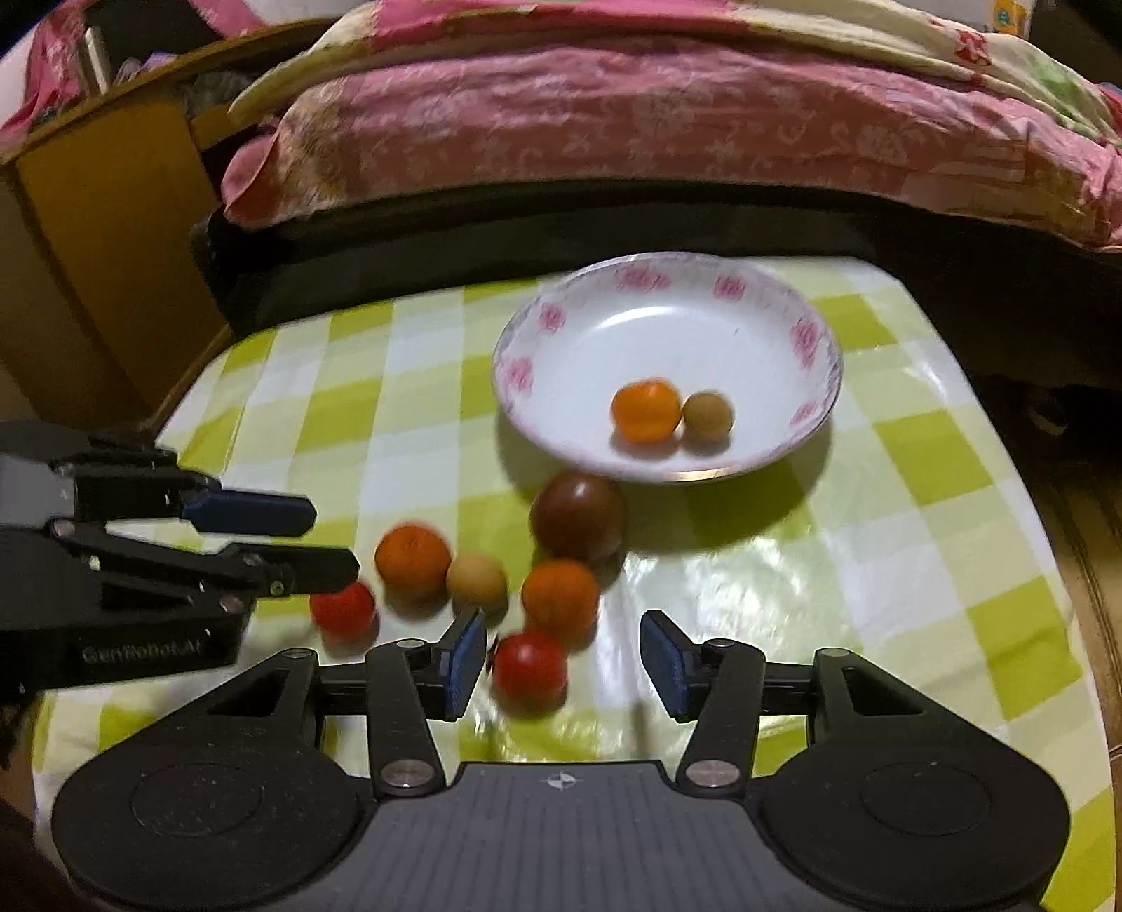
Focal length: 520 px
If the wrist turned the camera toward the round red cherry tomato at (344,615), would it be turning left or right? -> left
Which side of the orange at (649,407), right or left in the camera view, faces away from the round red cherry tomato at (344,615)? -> right
